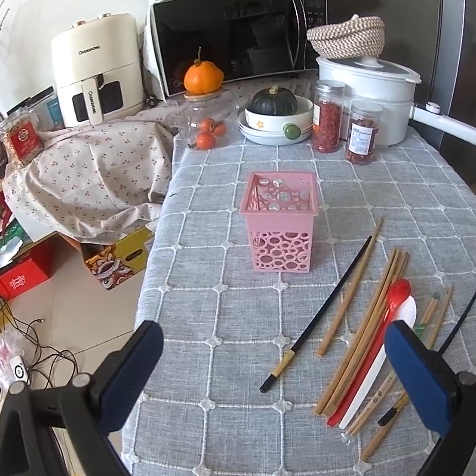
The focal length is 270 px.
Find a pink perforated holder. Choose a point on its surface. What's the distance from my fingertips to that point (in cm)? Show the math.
Where the fingertips would meet: pixel (272, 317), depth ≈ 13.1 cm
Pink perforated holder: pixel (280, 226), depth ≈ 26.6 cm
Forward = object depth - fingertip depth = 26.6 - 13.1 = 13.5 cm
Right of the fingertips ≈ 0.9 cm
Down from the fingertips ≈ -5.7 cm
Distance = √(forward² + right² + down²) = √(13.5² + 0.9² + (-5.7)²) = 14.7 cm
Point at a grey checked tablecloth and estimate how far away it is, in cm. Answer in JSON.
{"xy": [206, 416], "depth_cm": 20.9}
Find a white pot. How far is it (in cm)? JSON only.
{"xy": [366, 94], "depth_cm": 42.3}
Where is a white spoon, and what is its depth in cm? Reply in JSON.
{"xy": [374, 365], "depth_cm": 22.8}
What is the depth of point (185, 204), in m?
0.41
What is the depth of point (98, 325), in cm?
60.1
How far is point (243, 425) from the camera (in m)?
0.20
